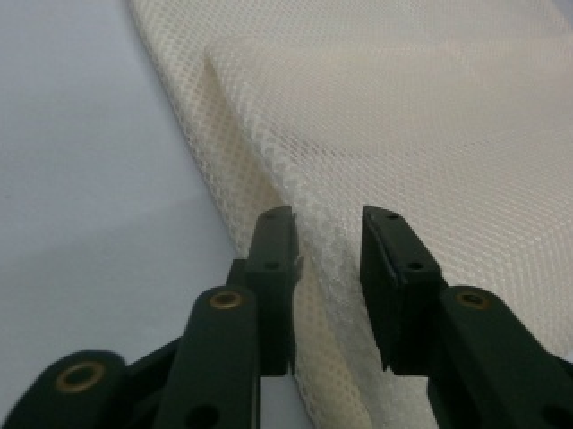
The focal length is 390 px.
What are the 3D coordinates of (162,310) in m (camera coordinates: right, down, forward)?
(-0.043, 0.033, 0.133)

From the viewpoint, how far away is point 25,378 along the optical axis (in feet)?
0.365

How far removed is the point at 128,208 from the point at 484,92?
24.3 centimetres

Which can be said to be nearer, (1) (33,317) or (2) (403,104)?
(1) (33,317)

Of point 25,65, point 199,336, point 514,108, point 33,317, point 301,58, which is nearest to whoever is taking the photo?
point 199,336

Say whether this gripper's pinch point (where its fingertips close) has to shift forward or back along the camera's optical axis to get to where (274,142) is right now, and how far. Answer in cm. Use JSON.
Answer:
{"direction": "forward", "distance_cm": 2.6}

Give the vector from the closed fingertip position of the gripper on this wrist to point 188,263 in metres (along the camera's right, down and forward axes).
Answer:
(-0.047, 0.012, 0.031)

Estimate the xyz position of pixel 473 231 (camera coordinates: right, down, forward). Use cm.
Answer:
(9.2, 0.8, 19.0)

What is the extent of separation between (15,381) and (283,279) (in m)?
0.091

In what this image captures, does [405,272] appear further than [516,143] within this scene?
No

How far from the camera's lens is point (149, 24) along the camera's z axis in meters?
0.183

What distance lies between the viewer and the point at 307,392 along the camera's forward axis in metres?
0.115

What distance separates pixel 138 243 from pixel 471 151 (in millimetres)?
191

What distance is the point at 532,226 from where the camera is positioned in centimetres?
20.5

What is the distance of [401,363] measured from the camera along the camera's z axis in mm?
76

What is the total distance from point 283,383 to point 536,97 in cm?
28.3

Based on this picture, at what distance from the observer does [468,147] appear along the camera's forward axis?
228mm

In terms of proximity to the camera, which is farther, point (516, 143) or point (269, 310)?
point (516, 143)

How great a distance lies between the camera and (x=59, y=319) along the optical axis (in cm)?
12.1

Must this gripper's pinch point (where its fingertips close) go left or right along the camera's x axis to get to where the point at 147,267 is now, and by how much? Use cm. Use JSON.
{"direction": "left", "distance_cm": 6.0}

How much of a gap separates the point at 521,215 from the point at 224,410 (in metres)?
0.209

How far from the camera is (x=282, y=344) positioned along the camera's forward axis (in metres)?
0.076

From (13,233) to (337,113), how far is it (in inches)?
5.86

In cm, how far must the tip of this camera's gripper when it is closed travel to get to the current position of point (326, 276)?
1.3

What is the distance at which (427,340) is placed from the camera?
0.075 m

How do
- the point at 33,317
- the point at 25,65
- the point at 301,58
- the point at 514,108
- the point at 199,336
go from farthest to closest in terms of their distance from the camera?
1. the point at 514,108
2. the point at 301,58
3. the point at 25,65
4. the point at 33,317
5. the point at 199,336

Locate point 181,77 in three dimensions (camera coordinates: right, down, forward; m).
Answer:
(-0.045, -0.059, 0.167)
